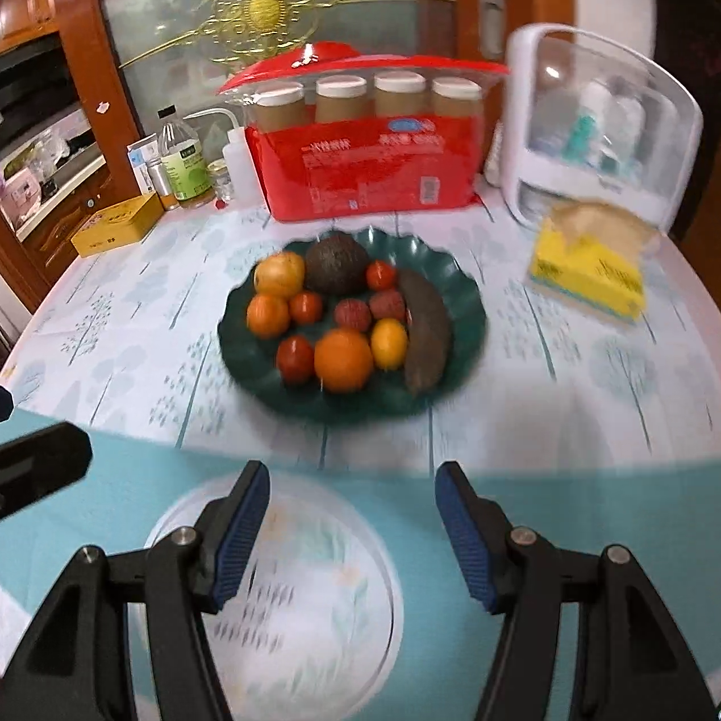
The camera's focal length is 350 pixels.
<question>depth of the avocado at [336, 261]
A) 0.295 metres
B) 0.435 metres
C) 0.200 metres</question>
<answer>A)</answer>
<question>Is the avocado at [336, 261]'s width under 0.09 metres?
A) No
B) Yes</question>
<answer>B)</answer>
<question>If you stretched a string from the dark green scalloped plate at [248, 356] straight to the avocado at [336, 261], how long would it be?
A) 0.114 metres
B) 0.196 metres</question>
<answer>A)</answer>
